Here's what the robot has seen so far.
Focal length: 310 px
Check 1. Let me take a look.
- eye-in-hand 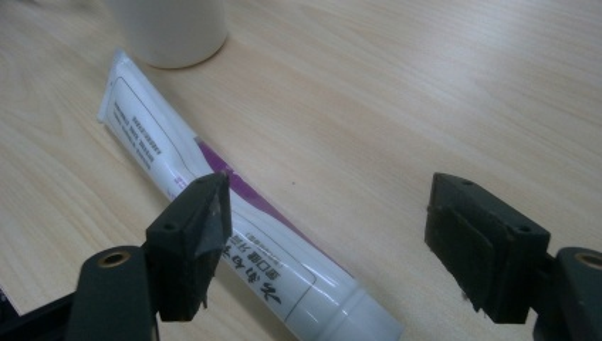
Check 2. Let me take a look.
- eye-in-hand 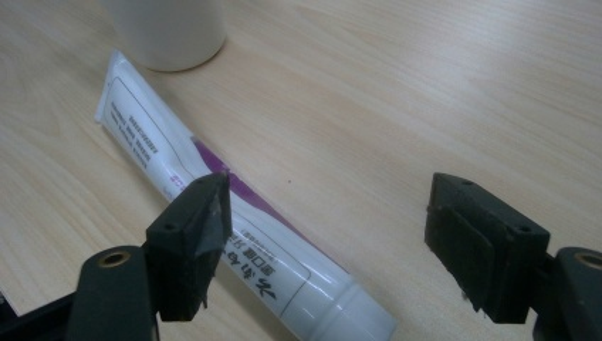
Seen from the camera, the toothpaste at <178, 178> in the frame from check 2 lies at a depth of 131 mm.
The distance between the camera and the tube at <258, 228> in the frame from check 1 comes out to 120 mm.
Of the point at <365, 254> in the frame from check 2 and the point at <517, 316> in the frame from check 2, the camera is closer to the point at <517, 316> in the frame from check 2.
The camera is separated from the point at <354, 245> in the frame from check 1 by 145 mm.
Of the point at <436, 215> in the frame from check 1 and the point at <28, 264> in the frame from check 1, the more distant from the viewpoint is the point at <28, 264> in the frame from check 1.
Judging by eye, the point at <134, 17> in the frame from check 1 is 172 mm from the camera.
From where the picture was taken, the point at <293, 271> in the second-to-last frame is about 108 mm away.
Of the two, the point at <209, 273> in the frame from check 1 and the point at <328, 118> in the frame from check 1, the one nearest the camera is the point at <209, 273> in the frame from check 1.
